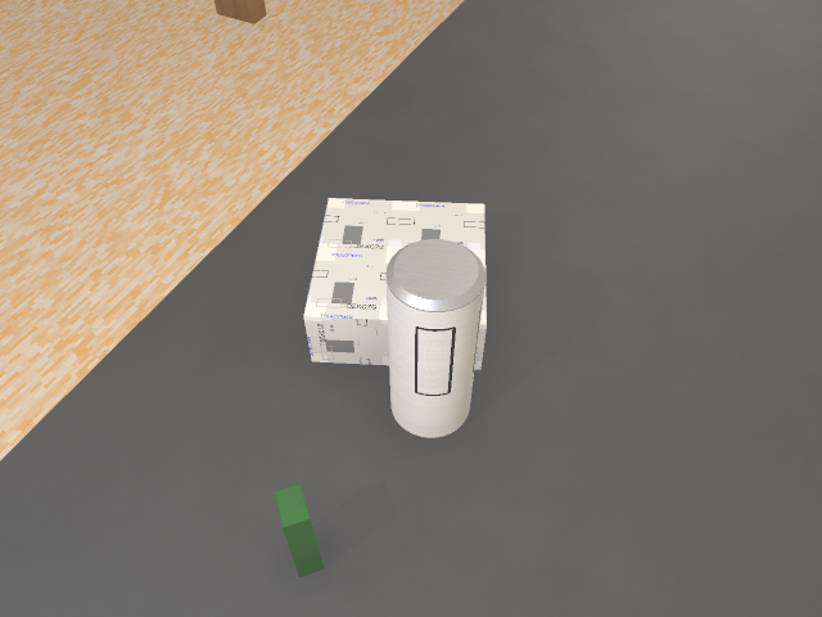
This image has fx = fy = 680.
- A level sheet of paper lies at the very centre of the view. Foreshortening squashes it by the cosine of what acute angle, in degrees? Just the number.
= 41
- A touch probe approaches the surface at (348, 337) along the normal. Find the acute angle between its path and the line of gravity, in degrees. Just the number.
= 90
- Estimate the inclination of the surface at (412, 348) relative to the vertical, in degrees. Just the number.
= 0
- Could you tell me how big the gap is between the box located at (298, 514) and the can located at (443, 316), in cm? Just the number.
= 9
